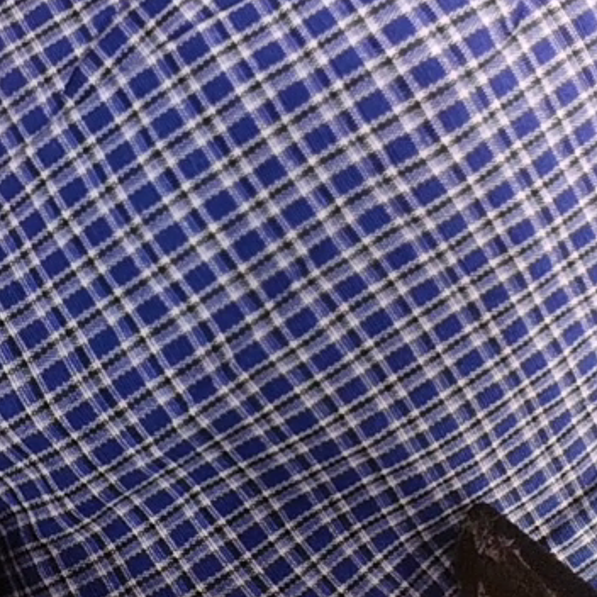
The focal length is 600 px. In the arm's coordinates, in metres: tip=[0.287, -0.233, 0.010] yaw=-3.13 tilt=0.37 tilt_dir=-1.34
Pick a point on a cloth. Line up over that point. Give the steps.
Cloth: at (214, 216)
Spot straight below the gripper: (222, 547)
Gap right in the picture ≈ 0.000 m
Gap up in the picture ≈ 0.056 m
Picture right, in the arm's axes = (cos(yaw), sin(yaw)) = (cos(-3.13), sin(-3.13)) = (-1.000, -0.012)
Picture up, in the arm's axes = (-sin(yaw), cos(yaw)) = (0.012, -1.000)
Move = gap right × picture right + gap up × picture up = 0.000 × (-1.000, -0.012) + 0.056 × (0.012, -1.000) = (0.001, -0.056) m
New position = tip + move = (0.287, -0.233) + (0.001, -0.056) = (0.288, -0.289) m
Length of the move = √(0.001² + (-0.056)²) = 0.056 m
Lined up before moving (within 0.02 m)? 0.056 ≥ 0.02, so no
